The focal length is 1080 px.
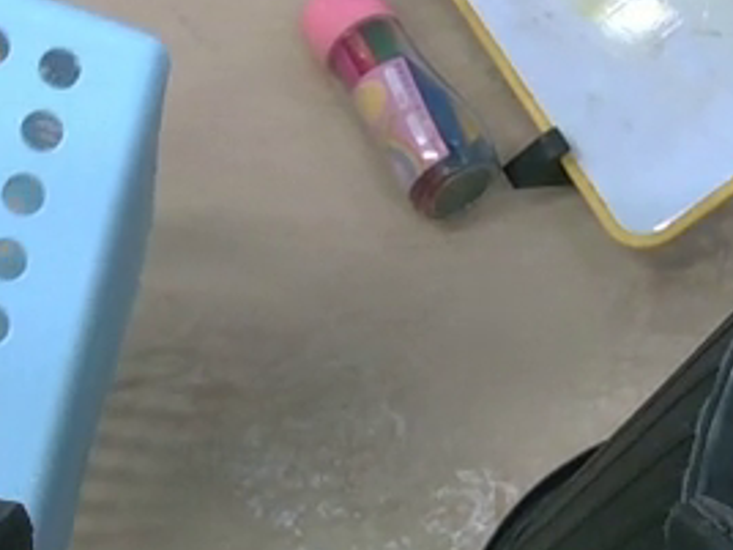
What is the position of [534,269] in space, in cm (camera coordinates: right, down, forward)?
(7.8, -0.2, 50.3)

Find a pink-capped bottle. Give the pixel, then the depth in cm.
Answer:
[406, 94], 49.5 cm

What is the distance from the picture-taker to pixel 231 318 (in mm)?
495

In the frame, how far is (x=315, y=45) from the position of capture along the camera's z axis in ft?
1.745

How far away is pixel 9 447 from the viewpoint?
0.736 feet

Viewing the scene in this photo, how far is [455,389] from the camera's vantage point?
1.567 ft

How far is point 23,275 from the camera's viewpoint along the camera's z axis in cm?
23.0

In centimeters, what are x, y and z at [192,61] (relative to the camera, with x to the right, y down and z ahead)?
(-8.8, -10.6, 55.8)

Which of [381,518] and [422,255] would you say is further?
[422,255]

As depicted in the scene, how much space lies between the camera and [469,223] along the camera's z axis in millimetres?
514

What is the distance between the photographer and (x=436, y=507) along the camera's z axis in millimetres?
454

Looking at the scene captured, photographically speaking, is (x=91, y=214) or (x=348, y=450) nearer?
(x=91, y=214)

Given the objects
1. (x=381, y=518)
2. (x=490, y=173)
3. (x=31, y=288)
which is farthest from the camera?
(x=490, y=173)

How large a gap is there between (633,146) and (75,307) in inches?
12.37

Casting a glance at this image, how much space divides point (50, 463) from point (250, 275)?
0.281 meters

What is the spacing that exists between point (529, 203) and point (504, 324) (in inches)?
2.49

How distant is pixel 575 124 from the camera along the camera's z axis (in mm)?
497

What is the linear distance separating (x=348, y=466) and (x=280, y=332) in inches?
2.79
